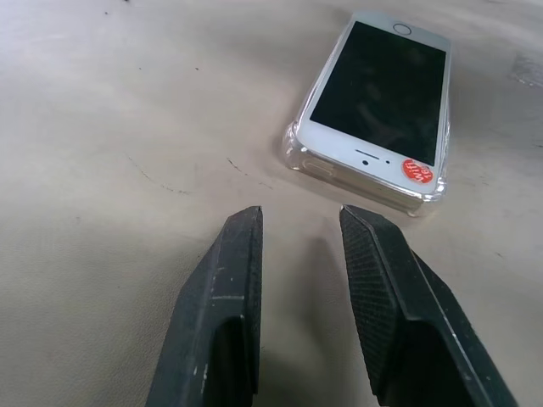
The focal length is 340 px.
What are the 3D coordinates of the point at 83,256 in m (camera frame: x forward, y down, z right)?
(0.095, 0.015, -0.054)

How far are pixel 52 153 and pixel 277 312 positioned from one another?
9.2 centimetres

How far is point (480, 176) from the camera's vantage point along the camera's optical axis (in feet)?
0.458

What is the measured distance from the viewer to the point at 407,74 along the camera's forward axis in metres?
0.153

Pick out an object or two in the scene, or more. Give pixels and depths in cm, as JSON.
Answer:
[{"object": "phone", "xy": [378, 96], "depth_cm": 14.0}, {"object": "small red sticker", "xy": [414, 170], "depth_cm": 11.9}, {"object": "case", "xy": [299, 152], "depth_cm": 11.7}]

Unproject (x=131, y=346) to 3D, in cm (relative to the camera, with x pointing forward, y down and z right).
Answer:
(8.3, 3.6, -3.6)

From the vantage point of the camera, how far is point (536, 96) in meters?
0.183

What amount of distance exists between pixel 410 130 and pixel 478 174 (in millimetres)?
38

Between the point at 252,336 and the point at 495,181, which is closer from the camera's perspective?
the point at 252,336

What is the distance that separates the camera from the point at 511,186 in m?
0.139

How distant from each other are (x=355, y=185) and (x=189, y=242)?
6.1cm

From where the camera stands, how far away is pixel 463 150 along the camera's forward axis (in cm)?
14.7

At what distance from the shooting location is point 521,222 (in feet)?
0.421

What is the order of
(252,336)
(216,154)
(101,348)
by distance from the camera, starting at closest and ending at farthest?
(252,336) < (101,348) < (216,154)

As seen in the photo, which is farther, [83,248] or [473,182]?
[473,182]

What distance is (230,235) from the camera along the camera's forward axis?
0.075 meters

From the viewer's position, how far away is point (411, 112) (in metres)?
0.138
